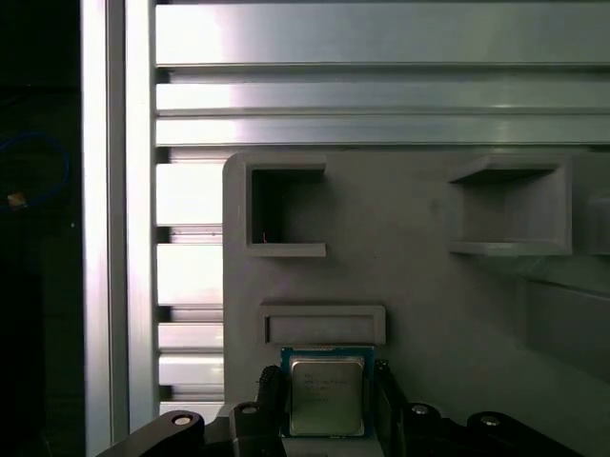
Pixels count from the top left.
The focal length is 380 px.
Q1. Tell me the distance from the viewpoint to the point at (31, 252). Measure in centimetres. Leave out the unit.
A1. 106.2

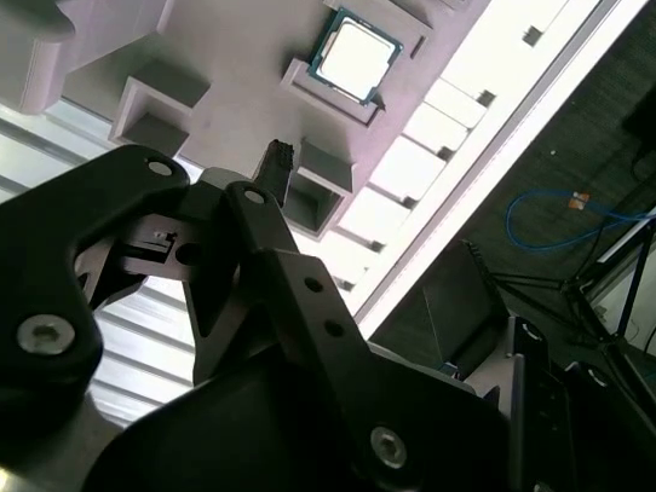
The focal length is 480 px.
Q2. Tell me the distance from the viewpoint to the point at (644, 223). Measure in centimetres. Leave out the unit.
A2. 102.1

